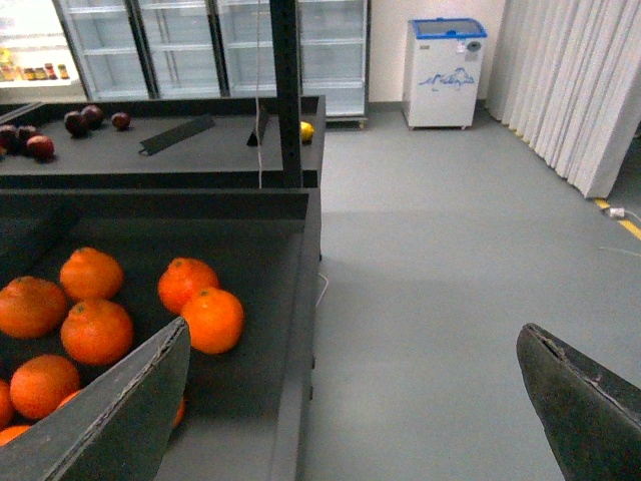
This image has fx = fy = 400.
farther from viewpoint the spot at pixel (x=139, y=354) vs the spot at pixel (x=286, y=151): spot at pixel (x=286, y=151)
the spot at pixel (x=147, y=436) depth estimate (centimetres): 7.9
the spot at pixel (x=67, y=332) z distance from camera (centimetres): 54.2
